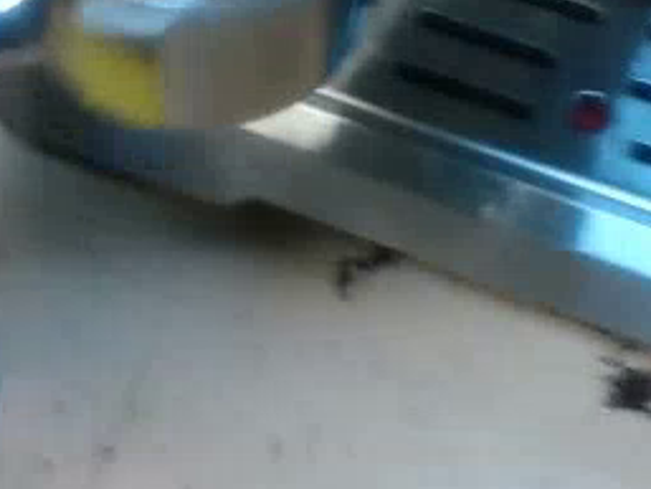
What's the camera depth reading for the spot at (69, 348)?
It's 16.5 inches away.
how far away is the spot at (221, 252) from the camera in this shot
Its depth is about 16.8 inches.
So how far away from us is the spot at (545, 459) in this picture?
Estimated at 15.6 inches.
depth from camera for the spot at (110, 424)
Roughly 16.1 inches.
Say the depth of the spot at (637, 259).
Maybe 14.1 inches.
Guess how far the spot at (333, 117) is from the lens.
Somewhere near 14.9 inches.
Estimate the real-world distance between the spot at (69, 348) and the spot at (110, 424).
That's roughly 1.0 inches.
